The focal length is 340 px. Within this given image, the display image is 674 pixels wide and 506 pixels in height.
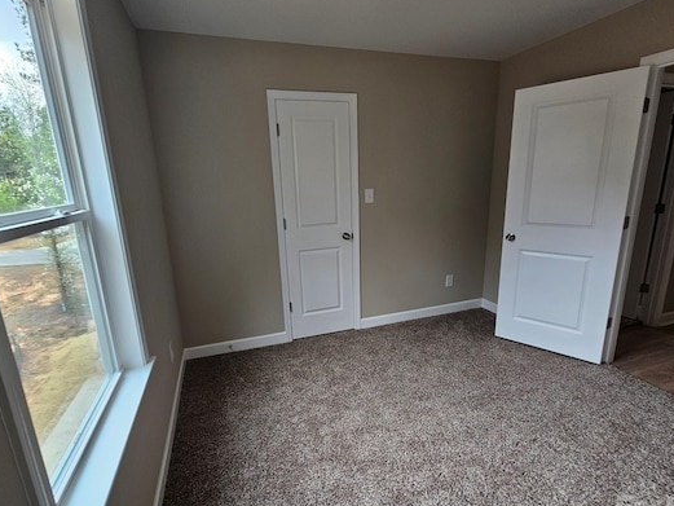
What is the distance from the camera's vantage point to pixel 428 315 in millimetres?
3477

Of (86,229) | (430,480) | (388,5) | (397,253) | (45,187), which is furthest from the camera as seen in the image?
(397,253)

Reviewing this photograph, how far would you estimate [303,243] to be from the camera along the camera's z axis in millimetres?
2896

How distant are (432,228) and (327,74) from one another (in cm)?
165

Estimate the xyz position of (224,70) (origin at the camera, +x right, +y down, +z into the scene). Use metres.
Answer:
(-0.81, -1.30, 2.46)

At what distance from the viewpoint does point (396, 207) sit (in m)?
3.13

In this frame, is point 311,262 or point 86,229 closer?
point 86,229

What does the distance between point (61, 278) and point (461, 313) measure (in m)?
3.30

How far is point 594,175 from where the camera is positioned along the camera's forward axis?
2.34 metres

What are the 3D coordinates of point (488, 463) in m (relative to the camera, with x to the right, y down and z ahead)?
(0.75, 1.05, 1.66)

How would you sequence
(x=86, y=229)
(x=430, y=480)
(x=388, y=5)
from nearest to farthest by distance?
(x=86, y=229), (x=430, y=480), (x=388, y=5)

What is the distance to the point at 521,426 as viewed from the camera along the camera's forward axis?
1903 millimetres

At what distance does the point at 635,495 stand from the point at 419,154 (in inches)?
103

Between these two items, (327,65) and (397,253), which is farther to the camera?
(397,253)

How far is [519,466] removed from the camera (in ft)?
5.39

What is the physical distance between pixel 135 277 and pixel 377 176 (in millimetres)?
2079

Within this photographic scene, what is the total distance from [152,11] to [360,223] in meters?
2.01

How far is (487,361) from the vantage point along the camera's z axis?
2584mm

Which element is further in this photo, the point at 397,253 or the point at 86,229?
the point at 397,253

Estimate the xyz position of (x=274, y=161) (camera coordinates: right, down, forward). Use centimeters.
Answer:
(-49, -72, 268)

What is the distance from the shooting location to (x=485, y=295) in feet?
11.9

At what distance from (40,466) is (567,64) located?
3599mm

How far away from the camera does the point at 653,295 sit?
10.1 ft
